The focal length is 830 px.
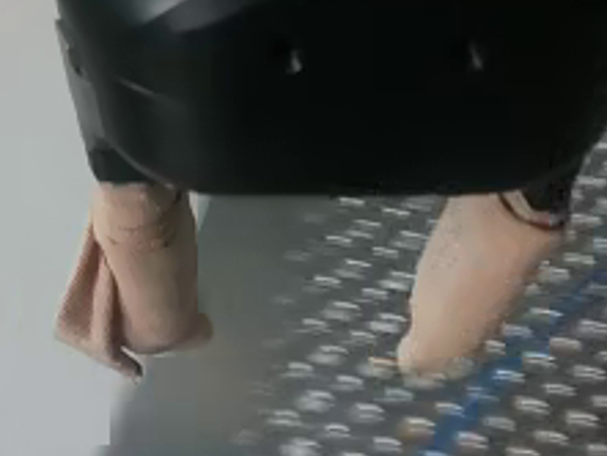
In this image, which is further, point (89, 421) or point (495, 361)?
point (495, 361)

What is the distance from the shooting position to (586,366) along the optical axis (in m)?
0.34

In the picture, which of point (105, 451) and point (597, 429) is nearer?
point (105, 451)

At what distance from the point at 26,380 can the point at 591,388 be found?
0.22 meters

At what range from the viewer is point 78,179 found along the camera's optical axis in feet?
1.20

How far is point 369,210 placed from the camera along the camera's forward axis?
36.6cm

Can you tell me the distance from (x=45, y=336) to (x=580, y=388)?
0.703 feet

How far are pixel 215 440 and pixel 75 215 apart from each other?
11.7 centimetres

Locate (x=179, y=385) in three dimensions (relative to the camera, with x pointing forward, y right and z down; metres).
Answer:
(0.321, -0.048, 0.062)

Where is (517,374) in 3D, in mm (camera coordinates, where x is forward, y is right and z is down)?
(335, 85, 59)

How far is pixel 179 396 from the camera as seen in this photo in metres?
0.32

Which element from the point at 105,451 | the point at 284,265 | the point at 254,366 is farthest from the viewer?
the point at 284,265

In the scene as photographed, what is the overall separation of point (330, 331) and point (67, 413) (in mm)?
109

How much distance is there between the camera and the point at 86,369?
323 mm

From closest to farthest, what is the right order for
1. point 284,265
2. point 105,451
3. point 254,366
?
1. point 105,451
2. point 254,366
3. point 284,265

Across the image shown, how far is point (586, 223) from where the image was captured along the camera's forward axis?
0.37m

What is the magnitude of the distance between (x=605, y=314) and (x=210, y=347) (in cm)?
16.4

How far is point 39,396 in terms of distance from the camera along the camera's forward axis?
1.038ft

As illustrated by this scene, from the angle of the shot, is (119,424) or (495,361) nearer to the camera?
(119,424)

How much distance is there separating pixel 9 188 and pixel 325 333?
152 millimetres

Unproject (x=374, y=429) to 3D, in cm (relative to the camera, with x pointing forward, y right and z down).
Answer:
(32.0, 2.8, 7.8)

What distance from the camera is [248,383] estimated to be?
324 mm

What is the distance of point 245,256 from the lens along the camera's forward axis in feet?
1.15
